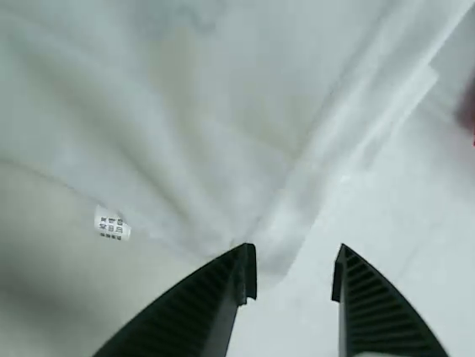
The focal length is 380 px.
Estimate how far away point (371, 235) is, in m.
0.184
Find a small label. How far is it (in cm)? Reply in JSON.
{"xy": [110, 227], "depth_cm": 18.2}
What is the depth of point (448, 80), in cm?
15.9
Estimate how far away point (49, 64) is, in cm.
15.6
